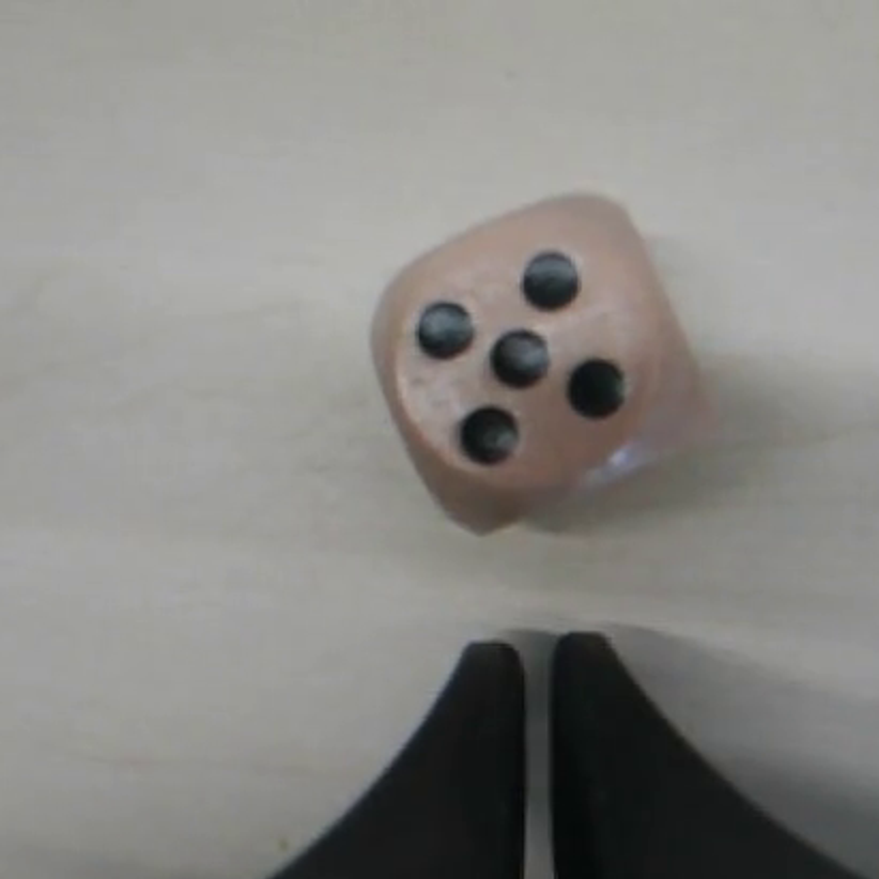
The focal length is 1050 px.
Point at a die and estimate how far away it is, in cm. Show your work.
Position in the image: (531, 353)
Endpoints: (392, 416), (667, 303)
Size in pixels = √((667 − 392)² + (416 − 303)²) = 297 px
True size ≈ 2.9 cm
Distance from the camera = focal length × true size ÷ size in pixels = 1050 × 2.9 ÷ 297 = 10.3 cm
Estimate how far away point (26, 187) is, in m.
0.143
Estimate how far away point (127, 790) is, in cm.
14.1
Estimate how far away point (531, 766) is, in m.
0.132
